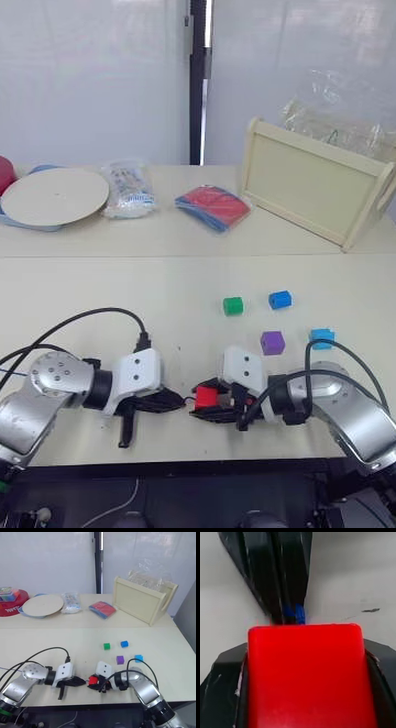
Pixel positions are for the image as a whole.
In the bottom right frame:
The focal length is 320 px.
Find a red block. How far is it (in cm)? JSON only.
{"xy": [305, 690], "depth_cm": 7.3}
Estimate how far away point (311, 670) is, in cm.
7.5
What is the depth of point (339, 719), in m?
0.068
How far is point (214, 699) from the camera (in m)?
0.066
